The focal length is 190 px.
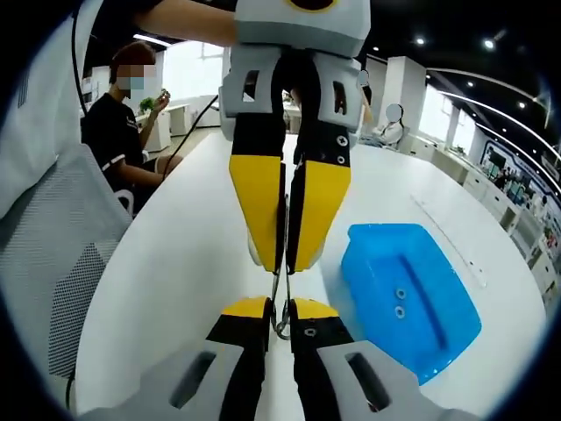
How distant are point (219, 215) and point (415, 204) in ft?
1.35

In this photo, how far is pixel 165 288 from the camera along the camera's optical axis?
0.501 ft

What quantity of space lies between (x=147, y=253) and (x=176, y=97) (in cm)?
487.6

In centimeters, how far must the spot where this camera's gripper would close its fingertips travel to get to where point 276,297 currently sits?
4.6

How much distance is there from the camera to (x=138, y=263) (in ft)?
0.55

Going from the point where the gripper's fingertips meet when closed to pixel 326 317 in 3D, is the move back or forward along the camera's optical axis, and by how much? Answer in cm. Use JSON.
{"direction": "back", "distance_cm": 4.5}

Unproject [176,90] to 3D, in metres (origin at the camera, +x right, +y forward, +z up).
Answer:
(-2.551, 3.193, 2.993)

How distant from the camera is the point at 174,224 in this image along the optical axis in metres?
0.23

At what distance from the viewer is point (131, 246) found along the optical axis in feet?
0.61

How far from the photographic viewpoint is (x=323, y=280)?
7.39 inches

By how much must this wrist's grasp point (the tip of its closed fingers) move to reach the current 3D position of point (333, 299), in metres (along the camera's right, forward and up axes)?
(0.048, 0.043, -0.024)

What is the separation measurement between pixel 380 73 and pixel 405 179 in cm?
460.2

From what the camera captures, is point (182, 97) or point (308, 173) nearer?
point (308, 173)

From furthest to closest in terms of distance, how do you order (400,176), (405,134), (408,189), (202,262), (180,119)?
(180,119) > (405,134) > (400,176) > (408,189) > (202,262)

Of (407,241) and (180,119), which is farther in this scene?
(180,119)

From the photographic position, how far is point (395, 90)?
2745 millimetres

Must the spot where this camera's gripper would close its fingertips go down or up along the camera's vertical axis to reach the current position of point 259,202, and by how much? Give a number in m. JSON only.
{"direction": "up", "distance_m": 0.067}

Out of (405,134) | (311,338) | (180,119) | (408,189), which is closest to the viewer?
(311,338)

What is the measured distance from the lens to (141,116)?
2.29 metres

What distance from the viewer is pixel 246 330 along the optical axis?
69mm

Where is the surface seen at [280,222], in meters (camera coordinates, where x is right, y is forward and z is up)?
(-0.001, 0.074, -0.003)

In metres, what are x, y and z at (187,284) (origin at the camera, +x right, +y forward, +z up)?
(-0.098, 0.163, -0.072)

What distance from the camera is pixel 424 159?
2.31 m

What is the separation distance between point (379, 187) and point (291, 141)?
35.3cm

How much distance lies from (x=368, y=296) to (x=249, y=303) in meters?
0.11

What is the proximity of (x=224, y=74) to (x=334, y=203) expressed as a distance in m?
4.65

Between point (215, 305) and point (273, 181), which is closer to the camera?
point (273, 181)
